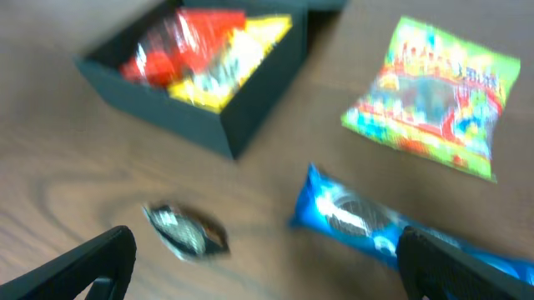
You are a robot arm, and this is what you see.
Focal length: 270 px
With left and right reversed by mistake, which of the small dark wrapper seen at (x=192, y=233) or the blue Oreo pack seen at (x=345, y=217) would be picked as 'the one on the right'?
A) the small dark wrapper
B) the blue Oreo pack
A

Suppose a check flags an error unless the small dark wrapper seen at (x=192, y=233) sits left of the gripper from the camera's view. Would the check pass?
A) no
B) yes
B

